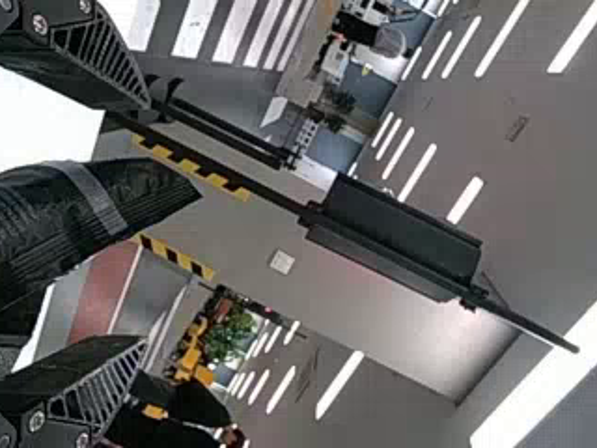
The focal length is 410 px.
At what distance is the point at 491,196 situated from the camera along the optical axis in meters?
3.671

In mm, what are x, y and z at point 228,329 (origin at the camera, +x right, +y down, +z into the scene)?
(-1483, 2232, 8534)

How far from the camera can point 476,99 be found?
5.324 meters

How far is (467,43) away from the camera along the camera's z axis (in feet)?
23.338

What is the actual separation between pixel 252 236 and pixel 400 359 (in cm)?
120.9

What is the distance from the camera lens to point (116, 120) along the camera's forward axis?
5.291 ft

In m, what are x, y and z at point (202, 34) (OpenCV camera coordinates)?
(-0.614, -1.209, 2.552)

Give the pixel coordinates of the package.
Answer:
(58, 219)

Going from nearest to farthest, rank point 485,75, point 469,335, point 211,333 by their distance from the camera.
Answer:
point 469,335
point 485,75
point 211,333

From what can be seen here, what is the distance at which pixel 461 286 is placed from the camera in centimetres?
164.2

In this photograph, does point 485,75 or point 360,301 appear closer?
point 360,301

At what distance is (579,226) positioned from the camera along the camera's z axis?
2.440 meters

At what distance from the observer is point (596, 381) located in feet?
5.979

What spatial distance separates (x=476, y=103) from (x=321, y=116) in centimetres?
626.5

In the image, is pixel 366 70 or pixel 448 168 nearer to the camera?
pixel 448 168

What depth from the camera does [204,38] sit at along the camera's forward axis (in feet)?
8.558

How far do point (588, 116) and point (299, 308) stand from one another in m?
2.452

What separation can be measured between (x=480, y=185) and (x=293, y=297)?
2487 millimetres
